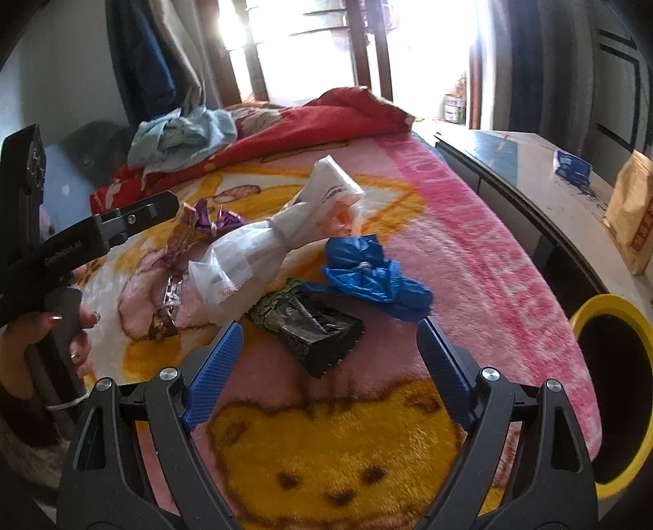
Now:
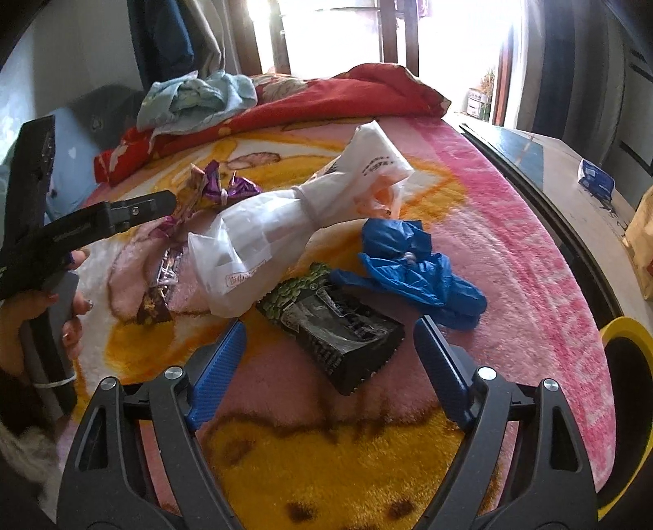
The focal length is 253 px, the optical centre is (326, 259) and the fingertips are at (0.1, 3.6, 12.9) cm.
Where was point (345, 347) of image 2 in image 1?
[312, 339]
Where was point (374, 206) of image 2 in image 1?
[335, 227]
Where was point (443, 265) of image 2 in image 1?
[392, 269]
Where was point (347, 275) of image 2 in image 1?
[314, 285]
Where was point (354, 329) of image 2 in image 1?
[320, 326]
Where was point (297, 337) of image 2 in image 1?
[278, 336]
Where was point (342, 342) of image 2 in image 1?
[310, 336]
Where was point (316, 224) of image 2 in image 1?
[287, 246]
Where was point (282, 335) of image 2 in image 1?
[267, 336]
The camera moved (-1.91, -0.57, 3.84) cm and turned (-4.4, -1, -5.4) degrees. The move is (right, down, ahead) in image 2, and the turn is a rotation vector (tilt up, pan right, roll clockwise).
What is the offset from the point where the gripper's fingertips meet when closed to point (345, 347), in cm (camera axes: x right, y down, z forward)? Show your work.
Match in image 1: (312, 339)
Lens distortion: small
With the camera's turn undone = (312, 339) rotated by (4.4, 1, 5.4) degrees = (310, 317)
Shift in x = 310 − 345 = -35 px
Pixels from centre = 310 − 326 = -16 px
Depth = (focal length × move right − pixels from centre × move ahead) / shift = (253 × (-1.91) − (-16) × 3.84) / (-35) = (-483.23 − (-61.44)) / (-35) = -421.79 / (-35) = 12.1 cm
Right of the camera ≈ 1.0 cm
Down from the camera ≈ 4.4 cm
From the fingertips = (right, down, depth) − fingertips = (1.0, 4.4, 12.1) − (0.1, 3.6, 12.9) = (0.9, 0.8, -0.8) cm
If I closed now, would that point be between the fingertips? yes
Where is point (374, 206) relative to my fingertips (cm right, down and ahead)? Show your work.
Match in image 1: (335, 227)
Lens distortion: small
With the camera's turn undone = (335, 227) rotated by (4.4, 1, 5.4) degrees = (343, 208)
Shift in x = 343 − 374 = -31 px
Pixels from centre = 343 − 326 = 17 px
Depth = (focal length × move right − pixels from centre × move ahead) / shift = (253 × (-1.91) − 17 × 3.84) / (-31) = (-483.23 − 65.28) / (-31) = -548.51 / (-31) = 17.7 cm
Right of the camera ≈ 3.5 cm
Down from the camera ≈ -3.9 cm
From the fingertips = (right, down, depth) − fingertips = (3.5, -3.9, 17.7) − (0.1, 3.6, 12.9) = (3.4, -7.5, 4.8) cm
If I closed now, would that point be between the fingertips? no
